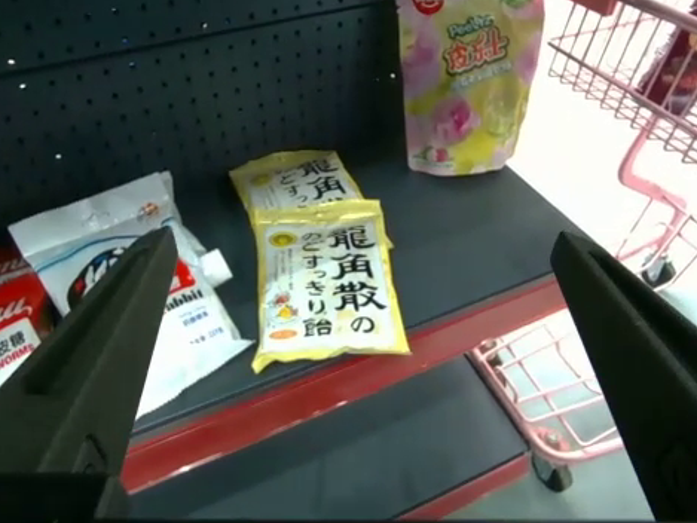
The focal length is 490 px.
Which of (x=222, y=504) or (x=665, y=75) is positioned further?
(x=222, y=504)

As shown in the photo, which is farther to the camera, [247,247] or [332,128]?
[332,128]

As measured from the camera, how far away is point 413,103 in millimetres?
558

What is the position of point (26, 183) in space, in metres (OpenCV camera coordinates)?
(-0.332, -0.080, 0.486)

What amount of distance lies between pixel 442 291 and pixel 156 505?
0.537 m

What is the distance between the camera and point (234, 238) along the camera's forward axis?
1.682 feet

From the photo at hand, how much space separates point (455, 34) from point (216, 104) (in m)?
0.267

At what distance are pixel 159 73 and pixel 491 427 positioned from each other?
69.2 cm

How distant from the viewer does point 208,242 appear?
508mm

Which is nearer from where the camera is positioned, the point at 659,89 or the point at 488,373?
the point at 659,89

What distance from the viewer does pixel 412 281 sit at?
0.478 m

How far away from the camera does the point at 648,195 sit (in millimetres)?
900

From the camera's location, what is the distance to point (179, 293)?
413 millimetres

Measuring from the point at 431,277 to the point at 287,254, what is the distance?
0.469 feet

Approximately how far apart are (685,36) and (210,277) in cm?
50.6

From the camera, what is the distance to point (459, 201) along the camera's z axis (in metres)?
0.567

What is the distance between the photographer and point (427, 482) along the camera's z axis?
2.402 feet

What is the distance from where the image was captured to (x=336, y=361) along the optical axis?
1.350ft

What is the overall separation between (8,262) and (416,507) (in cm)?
61.8

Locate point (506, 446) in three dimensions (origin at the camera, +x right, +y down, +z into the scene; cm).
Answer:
(24.7, 29.3, 77.3)

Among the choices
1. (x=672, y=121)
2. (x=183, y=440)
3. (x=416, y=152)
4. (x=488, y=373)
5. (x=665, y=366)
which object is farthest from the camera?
(x=488, y=373)

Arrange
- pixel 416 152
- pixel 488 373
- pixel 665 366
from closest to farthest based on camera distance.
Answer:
pixel 665 366, pixel 416 152, pixel 488 373

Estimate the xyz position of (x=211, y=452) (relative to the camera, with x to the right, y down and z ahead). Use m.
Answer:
(-0.113, 0.158, 0.395)
